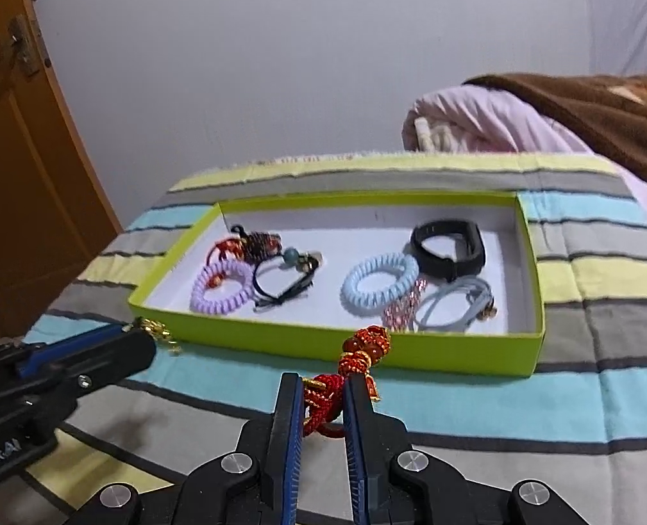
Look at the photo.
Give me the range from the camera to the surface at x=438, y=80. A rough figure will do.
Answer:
131 centimeters
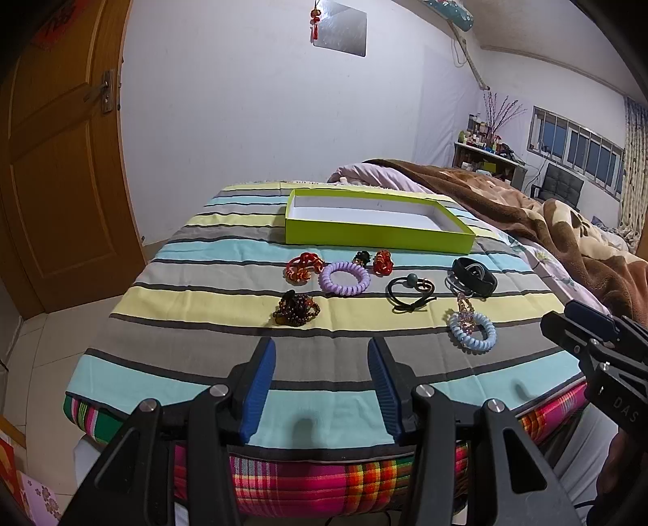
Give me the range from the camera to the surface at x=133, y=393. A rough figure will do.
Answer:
13 centimeters
